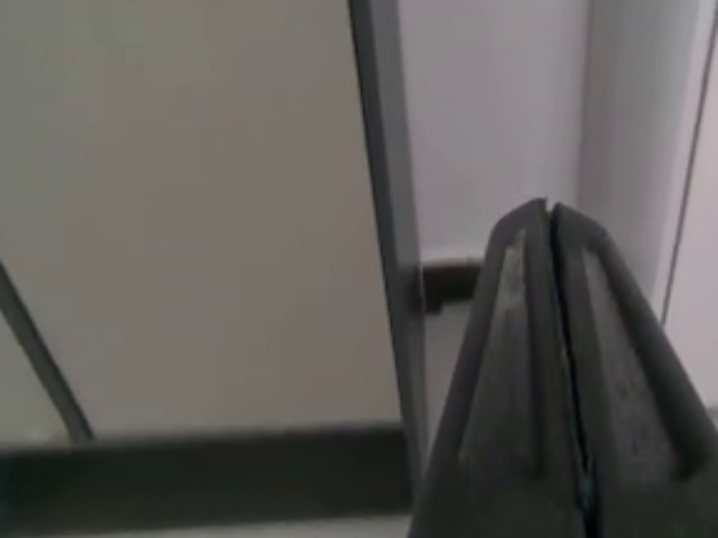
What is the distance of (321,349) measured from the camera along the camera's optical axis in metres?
0.528

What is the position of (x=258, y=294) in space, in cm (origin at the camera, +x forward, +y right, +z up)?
(50.0, -5.7, -1.5)

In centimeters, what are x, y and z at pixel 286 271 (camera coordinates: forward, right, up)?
(48.8, -4.0, -0.2)

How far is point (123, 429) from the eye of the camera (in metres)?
0.582

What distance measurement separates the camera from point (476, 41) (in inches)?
25.75

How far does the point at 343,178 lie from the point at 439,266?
36.2 centimetres

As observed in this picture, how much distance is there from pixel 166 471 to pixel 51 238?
0.843 ft

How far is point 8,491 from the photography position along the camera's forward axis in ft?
2.224

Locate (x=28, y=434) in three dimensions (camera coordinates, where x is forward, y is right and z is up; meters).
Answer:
(0.583, -0.217, -0.110)

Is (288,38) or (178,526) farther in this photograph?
(178,526)

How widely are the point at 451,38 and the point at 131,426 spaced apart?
1.234 ft

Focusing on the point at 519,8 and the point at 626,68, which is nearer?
the point at 626,68

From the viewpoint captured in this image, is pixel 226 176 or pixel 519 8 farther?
pixel 519 8

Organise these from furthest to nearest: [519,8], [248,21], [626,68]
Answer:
[519,8]
[626,68]
[248,21]

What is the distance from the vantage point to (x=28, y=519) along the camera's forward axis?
2.201 ft

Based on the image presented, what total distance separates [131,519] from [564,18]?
0.516 meters

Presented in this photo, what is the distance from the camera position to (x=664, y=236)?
46.0 cm

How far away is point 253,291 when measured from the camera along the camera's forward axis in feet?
1.635

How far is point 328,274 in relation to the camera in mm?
488

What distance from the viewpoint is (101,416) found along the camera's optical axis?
0.573 metres

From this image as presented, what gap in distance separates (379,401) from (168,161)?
0.216 m

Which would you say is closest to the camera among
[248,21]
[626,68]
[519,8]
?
[248,21]

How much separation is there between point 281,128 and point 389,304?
0.133 metres
